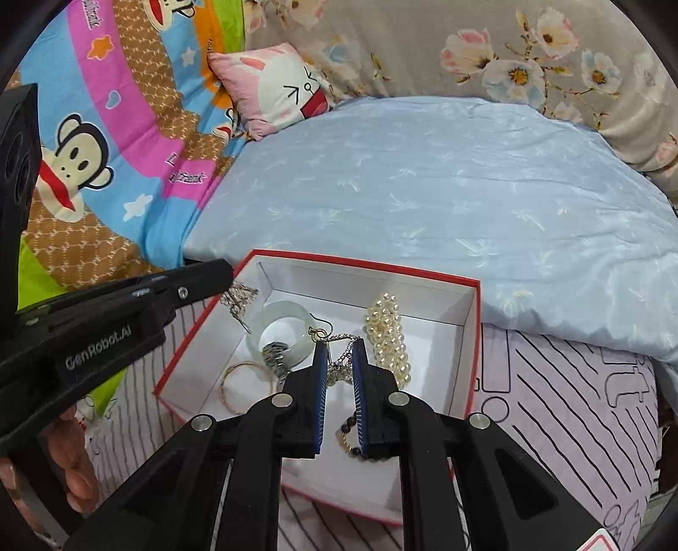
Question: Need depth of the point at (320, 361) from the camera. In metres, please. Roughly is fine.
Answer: It's roughly 0.10 metres from the lens.

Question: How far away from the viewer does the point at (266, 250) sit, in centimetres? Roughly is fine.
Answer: Looks like 27 centimetres.

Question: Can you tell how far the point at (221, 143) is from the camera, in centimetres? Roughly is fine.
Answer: It's about 51 centimetres away.

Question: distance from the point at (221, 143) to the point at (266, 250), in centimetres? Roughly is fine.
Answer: About 43 centimetres apart.

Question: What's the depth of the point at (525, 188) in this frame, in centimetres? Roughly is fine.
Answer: About 32 centimetres.

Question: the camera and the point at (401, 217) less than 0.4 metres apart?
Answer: Yes

